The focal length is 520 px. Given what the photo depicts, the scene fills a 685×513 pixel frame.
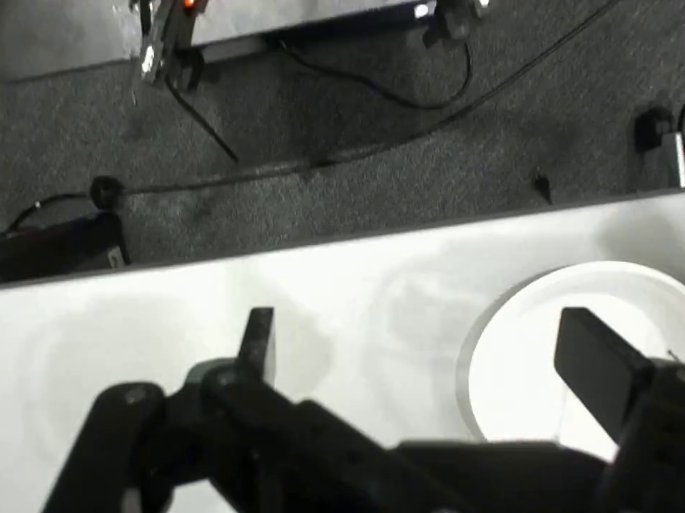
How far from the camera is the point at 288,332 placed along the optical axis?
20.11 inches

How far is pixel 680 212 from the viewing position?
48.3 centimetres

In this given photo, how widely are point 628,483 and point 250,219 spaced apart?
1.118m

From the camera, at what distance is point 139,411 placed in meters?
0.100

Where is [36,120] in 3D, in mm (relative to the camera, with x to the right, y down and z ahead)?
(-681, -305, 1131)

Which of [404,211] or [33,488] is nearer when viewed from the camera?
[33,488]

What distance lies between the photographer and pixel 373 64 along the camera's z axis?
1079mm

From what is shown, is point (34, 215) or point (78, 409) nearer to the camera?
point (78, 409)

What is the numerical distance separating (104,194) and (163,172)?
0.463ft

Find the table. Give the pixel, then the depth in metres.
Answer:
(31, 357), 0.515 metres

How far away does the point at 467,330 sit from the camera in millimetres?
512

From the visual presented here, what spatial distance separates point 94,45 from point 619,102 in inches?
40.60

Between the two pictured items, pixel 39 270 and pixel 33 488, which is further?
pixel 39 270

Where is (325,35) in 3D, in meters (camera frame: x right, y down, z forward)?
(-0.035, -0.449, 1.061)

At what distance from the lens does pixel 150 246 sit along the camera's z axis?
117.8cm

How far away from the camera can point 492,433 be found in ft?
1.720

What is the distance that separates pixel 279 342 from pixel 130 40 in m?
0.300

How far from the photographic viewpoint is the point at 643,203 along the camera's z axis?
18.93 inches
